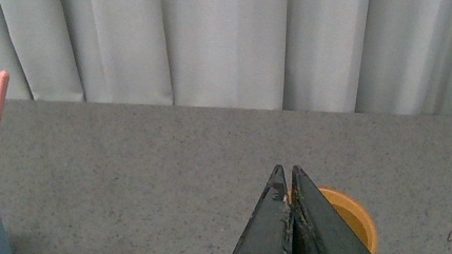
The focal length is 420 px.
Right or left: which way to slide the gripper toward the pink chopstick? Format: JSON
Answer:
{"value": "left"}
